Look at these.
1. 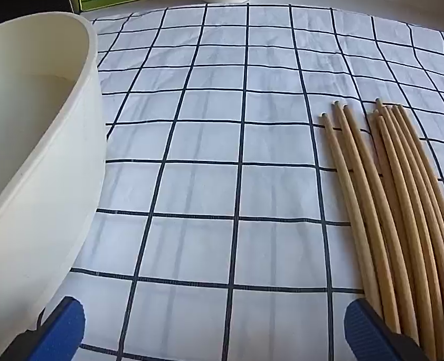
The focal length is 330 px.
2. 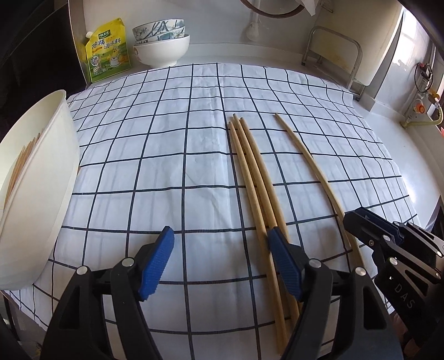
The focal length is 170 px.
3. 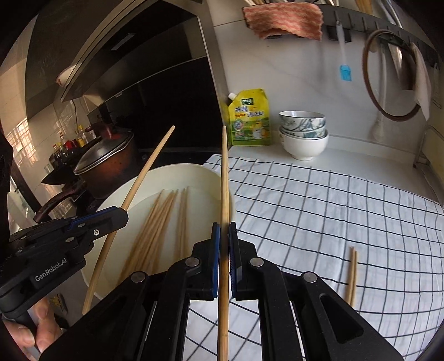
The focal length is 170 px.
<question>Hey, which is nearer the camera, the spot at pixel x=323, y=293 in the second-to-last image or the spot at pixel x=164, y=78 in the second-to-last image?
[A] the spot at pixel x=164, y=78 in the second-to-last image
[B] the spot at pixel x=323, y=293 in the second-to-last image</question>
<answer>B</answer>
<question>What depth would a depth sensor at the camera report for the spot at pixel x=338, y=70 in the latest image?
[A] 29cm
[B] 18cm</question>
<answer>A</answer>
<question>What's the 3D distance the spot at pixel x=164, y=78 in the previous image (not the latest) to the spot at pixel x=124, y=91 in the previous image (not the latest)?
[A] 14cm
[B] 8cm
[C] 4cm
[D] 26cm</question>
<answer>B</answer>
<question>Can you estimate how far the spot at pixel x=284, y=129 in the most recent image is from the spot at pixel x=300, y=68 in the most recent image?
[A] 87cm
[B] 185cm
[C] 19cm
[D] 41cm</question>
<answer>C</answer>
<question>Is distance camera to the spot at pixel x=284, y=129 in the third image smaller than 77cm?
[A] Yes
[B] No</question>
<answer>A</answer>
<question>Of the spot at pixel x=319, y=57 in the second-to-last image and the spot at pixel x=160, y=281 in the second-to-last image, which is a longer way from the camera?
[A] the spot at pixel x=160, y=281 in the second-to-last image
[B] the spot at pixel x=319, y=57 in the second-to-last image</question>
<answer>B</answer>
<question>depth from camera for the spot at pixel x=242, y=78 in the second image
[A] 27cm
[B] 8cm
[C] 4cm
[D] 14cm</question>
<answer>A</answer>
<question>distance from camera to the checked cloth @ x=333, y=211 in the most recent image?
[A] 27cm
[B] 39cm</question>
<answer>A</answer>
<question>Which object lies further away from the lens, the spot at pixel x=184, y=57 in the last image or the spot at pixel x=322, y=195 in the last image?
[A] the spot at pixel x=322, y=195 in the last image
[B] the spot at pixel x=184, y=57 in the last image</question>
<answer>B</answer>
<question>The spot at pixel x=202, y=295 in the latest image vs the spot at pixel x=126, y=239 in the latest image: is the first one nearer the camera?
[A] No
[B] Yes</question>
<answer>B</answer>
